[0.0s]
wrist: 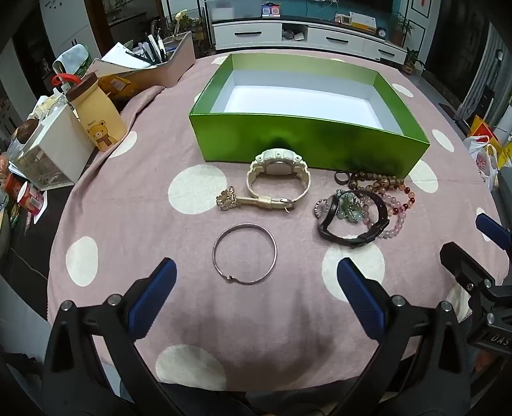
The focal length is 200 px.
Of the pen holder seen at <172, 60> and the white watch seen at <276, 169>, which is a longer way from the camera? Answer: The pen holder
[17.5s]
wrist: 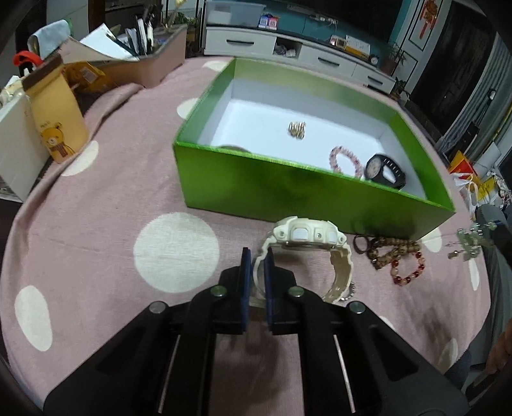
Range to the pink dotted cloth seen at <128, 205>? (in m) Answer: Approx. 0.16 metres
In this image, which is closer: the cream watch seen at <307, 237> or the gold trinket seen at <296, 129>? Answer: The cream watch
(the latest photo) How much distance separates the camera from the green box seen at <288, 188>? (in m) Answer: Approx. 0.13 metres
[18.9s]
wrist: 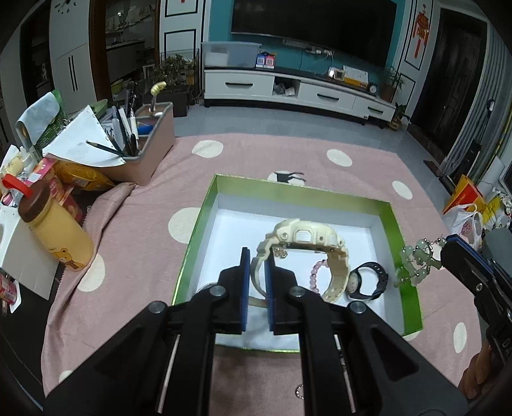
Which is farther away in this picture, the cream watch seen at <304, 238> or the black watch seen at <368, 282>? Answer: The black watch
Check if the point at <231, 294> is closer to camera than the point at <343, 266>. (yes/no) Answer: Yes
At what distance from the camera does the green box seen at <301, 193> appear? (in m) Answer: Approx. 0.27 metres
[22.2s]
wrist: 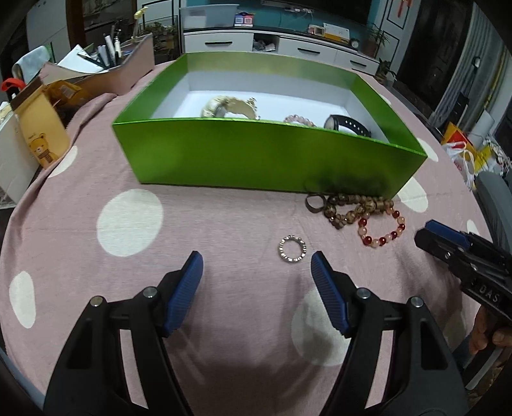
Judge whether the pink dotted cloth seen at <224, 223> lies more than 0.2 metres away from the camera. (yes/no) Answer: No
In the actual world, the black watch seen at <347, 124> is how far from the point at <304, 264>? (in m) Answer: Approx. 0.21 metres
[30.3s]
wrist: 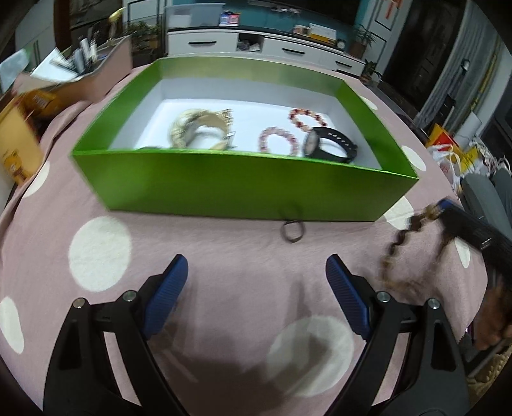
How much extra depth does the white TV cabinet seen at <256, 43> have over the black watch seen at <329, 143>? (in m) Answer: Approx. 1.10 metres
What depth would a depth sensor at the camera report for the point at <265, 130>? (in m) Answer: Approx. 0.23 metres
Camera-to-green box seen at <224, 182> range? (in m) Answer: Approx. 0.12 metres
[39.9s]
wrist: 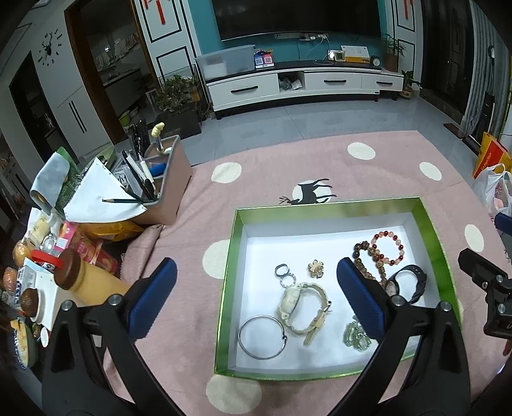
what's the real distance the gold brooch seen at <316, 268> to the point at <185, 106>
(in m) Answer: Approx. 1.71 metres
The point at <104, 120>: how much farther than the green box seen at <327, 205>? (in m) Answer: Approx. 1.44 metres
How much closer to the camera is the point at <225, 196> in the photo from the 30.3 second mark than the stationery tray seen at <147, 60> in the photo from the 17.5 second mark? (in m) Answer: 0.09 metres
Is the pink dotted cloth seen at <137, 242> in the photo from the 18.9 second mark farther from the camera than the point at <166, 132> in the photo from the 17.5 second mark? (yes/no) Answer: Yes
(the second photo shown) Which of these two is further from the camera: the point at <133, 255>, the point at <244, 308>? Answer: The point at <133, 255>
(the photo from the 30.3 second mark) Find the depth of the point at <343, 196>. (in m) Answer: Approx. 0.14 metres
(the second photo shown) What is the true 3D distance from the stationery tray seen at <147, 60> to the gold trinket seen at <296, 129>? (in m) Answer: Approx. 0.28 metres
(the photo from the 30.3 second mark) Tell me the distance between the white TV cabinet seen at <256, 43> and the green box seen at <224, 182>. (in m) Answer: Approx. 1.92 metres
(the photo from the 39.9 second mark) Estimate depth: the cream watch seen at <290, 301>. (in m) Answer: Approx. 0.20 metres
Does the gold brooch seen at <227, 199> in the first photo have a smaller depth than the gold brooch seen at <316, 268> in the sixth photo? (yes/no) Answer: Yes
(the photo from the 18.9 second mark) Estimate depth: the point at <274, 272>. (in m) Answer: Approx. 0.09 metres
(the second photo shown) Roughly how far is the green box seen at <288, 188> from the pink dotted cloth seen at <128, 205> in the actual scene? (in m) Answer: Approx. 0.14 metres
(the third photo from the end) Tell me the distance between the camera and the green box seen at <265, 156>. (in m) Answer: Approx. 0.14 metres
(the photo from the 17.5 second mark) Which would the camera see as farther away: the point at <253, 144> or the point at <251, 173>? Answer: The point at <253, 144>
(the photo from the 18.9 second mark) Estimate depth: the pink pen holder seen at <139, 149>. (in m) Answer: Approx. 0.31 metres
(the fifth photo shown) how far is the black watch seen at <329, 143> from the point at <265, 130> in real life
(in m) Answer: Approx. 0.09 metres
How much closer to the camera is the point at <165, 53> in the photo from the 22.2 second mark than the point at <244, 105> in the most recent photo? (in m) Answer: 0.48 metres
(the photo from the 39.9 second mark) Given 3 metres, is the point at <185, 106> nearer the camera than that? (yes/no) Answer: Yes
